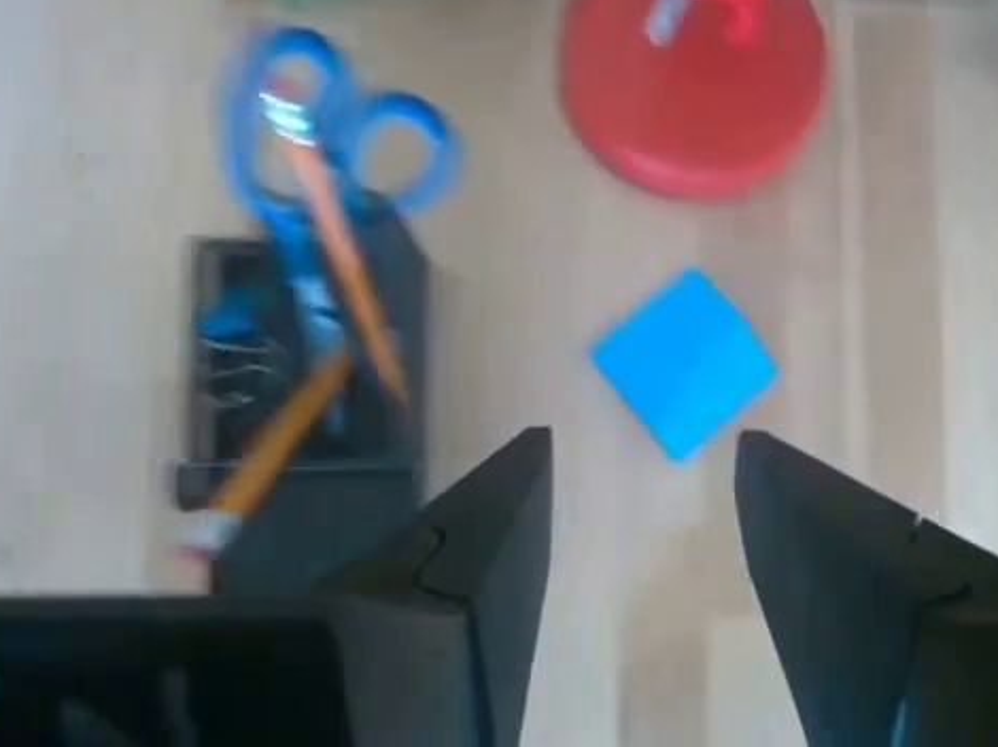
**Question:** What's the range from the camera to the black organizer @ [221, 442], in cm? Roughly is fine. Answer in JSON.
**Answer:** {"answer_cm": 32}

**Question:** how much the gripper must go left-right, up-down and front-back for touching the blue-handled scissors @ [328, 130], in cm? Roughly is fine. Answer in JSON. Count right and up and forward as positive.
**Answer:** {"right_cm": -10, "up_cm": 5, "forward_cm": 17}

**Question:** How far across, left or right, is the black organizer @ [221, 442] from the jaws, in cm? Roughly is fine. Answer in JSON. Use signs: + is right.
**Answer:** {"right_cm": -18}

